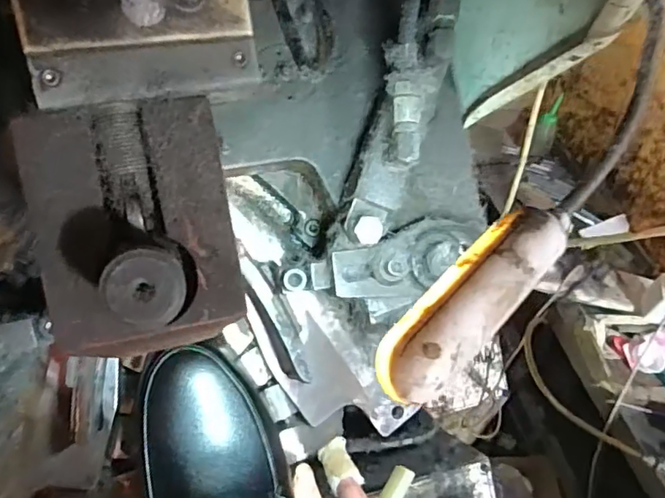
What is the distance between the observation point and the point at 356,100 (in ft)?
1.263

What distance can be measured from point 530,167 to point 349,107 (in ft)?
2.963

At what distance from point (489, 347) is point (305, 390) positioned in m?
0.681

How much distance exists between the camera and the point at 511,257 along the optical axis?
0.574ft

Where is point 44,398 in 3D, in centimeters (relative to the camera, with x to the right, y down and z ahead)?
(-20.3, 10.5, 37.7)

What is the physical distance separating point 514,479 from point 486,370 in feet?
1.030

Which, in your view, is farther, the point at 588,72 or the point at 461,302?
the point at 588,72

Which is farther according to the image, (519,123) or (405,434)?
(519,123)

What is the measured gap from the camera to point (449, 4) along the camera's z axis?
0.332m

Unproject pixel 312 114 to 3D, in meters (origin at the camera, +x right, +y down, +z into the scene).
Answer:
(-0.014, -0.095, 0.376)

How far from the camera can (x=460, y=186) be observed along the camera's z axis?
0.411 metres

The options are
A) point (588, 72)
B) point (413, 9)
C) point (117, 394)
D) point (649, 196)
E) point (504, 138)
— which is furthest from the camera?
point (504, 138)

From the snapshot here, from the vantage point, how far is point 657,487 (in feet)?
2.466

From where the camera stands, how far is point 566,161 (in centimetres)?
118.0

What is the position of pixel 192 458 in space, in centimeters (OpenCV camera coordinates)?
(-9.3, 13.9, 35.5)

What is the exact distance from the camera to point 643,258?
1.022 m

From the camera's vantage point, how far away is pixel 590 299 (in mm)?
913

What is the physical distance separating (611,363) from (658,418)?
0.099 meters

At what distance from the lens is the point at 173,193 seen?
0.428ft

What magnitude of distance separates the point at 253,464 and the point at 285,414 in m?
0.073

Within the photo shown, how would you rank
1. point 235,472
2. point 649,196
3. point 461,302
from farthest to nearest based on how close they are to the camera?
point 649,196, point 235,472, point 461,302

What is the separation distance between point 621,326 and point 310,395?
2.330 ft

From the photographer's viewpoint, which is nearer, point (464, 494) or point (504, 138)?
point (464, 494)
